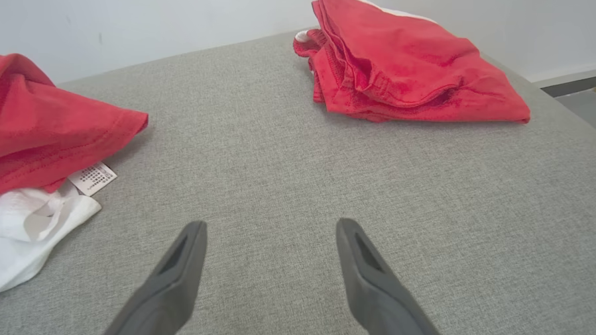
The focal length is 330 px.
1. distance camera pixel (293, 171)
In centimetres, please. No need to be exact. Leave out the unit.
23
2. How far is pixel (146, 46) from me, looking through this camera (centimetres)? No need to be exact. Leave out the unit.
56
3. what is distance of pixel (315, 8) to the camera
In centimetres, please. No need to be exact. Leave out the unit.
30
4. What distance is pixel (164, 10) from the camera at (centimetres)? No need to be exact. Leave out the unit.
54
5. So how far is pixel (52, 12) from pixel (164, 10) (centimetres)? No need to be exact. Leave out the unit.
17
6. Of pixel (418, 184) and pixel (52, 12), which lies nearer to the camera?
pixel (418, 184)
7. is pixel (241, 273) closer than 44 centimetres to the camera
Write 1 for yes and 0 for no.
1
